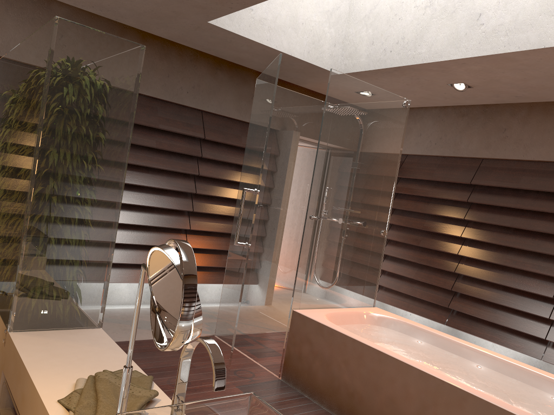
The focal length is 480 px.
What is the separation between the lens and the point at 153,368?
10.5 ft

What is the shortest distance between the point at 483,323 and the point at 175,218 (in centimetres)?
328

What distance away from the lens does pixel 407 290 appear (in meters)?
5.49

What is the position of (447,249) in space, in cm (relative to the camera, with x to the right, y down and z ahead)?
(183, 46, 515)

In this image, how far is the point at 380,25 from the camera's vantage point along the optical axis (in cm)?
423

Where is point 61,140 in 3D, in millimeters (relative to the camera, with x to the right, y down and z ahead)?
(-826, -256, 1838)

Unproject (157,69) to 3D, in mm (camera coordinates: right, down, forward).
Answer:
(-1142, -1318, 4594)

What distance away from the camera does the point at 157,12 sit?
3.66 m

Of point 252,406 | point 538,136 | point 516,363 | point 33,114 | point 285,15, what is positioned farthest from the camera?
point 538,136

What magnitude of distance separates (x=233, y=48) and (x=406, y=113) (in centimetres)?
164

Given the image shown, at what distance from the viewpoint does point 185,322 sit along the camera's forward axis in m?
0.73

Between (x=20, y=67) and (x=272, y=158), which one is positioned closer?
(x=20, y=67)

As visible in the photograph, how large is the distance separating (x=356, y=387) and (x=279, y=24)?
9.70 ft

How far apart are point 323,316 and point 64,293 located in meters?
1.86

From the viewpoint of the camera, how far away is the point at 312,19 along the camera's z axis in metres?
4.31

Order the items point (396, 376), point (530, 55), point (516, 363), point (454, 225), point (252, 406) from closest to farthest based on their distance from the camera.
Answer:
point (252, 406)
point (396, 376)
point (516, 363)
point (530, 55)
point (454, 225)

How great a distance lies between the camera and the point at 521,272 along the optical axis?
4594mm

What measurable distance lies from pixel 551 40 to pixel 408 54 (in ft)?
3.67

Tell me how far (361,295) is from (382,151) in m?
1.15

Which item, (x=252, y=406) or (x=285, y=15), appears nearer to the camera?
(x=252, y=406)

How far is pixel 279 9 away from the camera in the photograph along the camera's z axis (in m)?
4.09

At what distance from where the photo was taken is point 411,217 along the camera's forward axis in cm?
561

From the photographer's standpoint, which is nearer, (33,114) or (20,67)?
(33,114)
